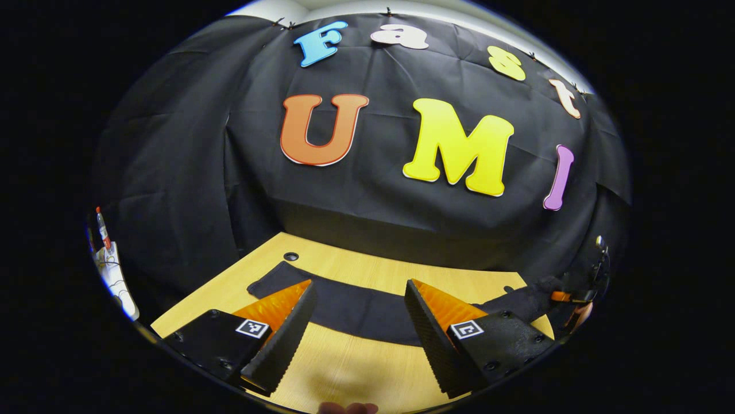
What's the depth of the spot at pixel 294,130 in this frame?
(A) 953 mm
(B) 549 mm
B
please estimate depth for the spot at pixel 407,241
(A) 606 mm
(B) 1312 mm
A
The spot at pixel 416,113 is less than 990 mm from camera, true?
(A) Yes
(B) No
A
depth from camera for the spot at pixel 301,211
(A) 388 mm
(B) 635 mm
B
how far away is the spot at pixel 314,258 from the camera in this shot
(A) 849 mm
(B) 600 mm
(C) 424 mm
B
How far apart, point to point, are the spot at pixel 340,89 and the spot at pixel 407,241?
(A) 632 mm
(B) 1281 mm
A
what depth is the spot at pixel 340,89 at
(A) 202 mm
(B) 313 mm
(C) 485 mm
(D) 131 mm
C
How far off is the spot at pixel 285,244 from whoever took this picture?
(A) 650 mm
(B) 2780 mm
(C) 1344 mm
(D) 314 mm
A
